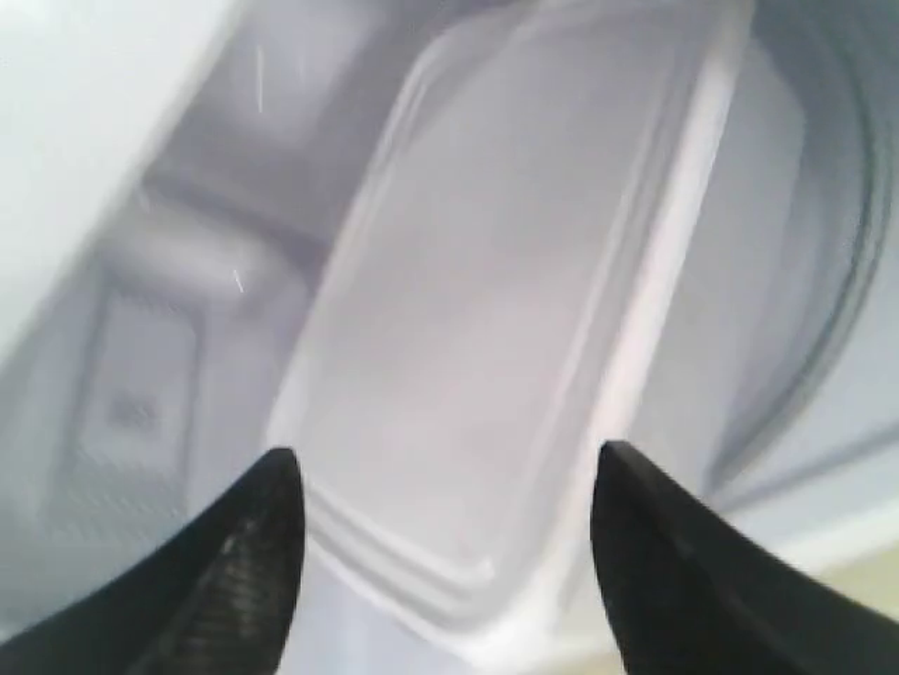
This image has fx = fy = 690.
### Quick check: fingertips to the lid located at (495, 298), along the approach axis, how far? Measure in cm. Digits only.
6.2

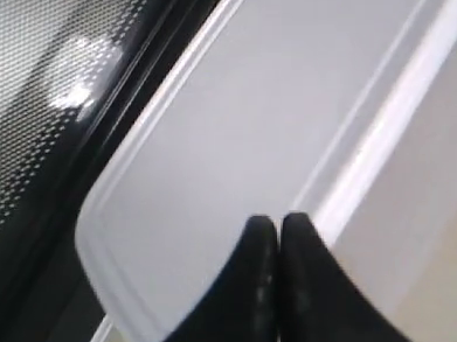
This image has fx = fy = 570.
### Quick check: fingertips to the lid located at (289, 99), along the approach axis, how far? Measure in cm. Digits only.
9.6

